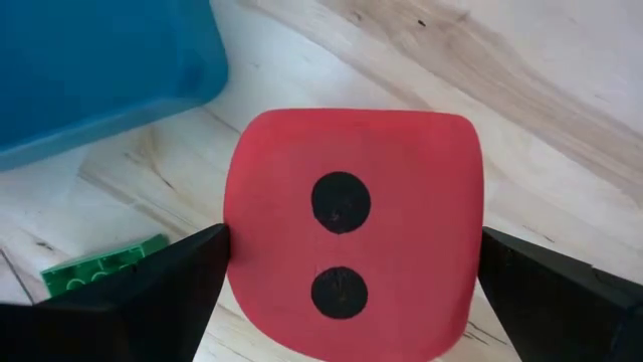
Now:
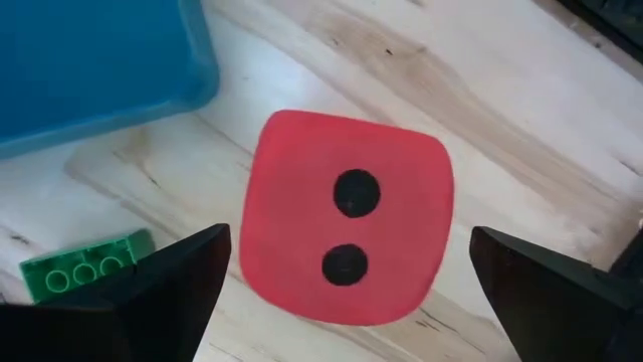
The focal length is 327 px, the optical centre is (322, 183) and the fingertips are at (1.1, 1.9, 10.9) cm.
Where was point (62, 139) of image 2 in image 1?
[72, 142]
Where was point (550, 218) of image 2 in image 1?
[626, 213]
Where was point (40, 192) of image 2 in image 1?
[58, 197]
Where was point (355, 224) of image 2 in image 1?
[344, 242]
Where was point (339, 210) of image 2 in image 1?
[322, 225]
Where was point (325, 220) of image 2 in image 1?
[309, 238]
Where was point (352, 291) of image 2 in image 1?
[353, 326]
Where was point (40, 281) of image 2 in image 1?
[62, 290]
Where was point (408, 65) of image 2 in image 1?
[445, 38]
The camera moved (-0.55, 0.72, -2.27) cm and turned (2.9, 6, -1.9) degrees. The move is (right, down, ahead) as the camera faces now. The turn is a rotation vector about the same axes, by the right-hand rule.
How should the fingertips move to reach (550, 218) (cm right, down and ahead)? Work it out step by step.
Match in image 1: (626, 213)
Lens distortion: small
With the camera's turn undone = (626, 213) rotated by (-2.9, -6, 1.9) degrees = (568, 235)
Disparity in x = 568 − 550 = 18 px
Pixels from centre = 568 − 322 = 246 px
Depth = (focal length × move right − pixels from centre × move ahead) / disparity = (327 × (-0.55) − 246 × (-2.27)) / 18 = (-179.85 − (-558.42)) / 18 = 378.57 / 18 = 21.0 cm
Right of the camera ≈ 14.8 cm
Down from the camera ≈ 2.3 cm
From the fingertips = (right, down, depth) − fingertips = (14.8, 2.3, 21.0) − (1.1, 1.9, 10.9) = (13.7, 0.4, 10.1) cm
Between the fingers? no
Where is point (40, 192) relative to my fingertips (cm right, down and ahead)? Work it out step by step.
Match in image 1: (58, 197)
Lens distortion: small
With the camera's turn undone = (58, 197) rotated by (-2.9, -6, 1.9) degrees = (-6, 206)
Disparity in x = -6 − 40 = -46 px
Pixels from centre = -6 − 322 = -328 px
Depth = (focal length × move right − pixels from centre × move ahead) / disparity = (327 × (-0.55) − (-328) × (-2.27)) / (-46) = (-179.85 − 744.56) / (-46) = -924.41 / (-46) = 20.1 cm
Right of the camera ≈ -17.5 cm
Down from the camera ≈ 0.5 cm
From the fingertips = (right, down, depth) − fingertips = (-17.5, 0.5, 20.1) − (1.1, 1.9, 10.9) = (-18.6, -1.4, 9.2) cm
Between the fingers? no
